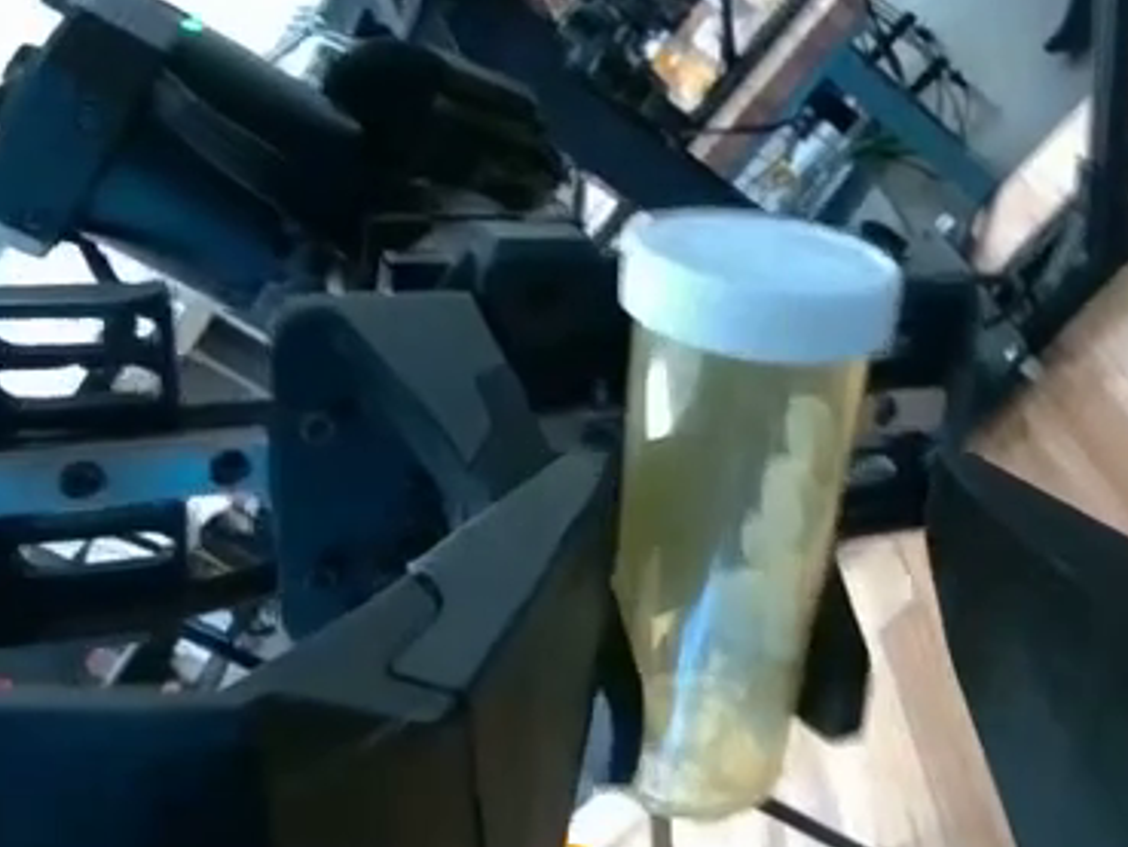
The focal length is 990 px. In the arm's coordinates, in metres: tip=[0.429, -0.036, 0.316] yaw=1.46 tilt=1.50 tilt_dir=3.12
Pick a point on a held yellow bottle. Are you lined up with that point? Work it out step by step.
Held yellow bottle: at (738, 530)
Going straight down, the gripper lands at: (788, 498)
Error right in the picture: about -0.002 m
Error up in the picture: about -0.009 m
Picture right, in the arm's axes = (cos(yaw), sin(yaw)) = (cos(1.46), sin(1.46)) = (0.111, 0.994)
Picture up, in the arm's axes = (-sin(yaw), cos(yaw)) = (-0.994, 0.111)
Move = error right * picture right + error up * picture up = -0.002 * (0.111, 0.994) + (-0.009) * (-0.994, 0.111) = (0.009, -0.003) m
New position = tip + move = (0.429, -0.036) + (0.009, -0.003) = (0.438, -0.039) m
Distance to move = sqrt(0.009^2 + (-0.003)^2) = 0.009 m
Lined up (within 0.02 m)? 0.009 < 0.02, so yes
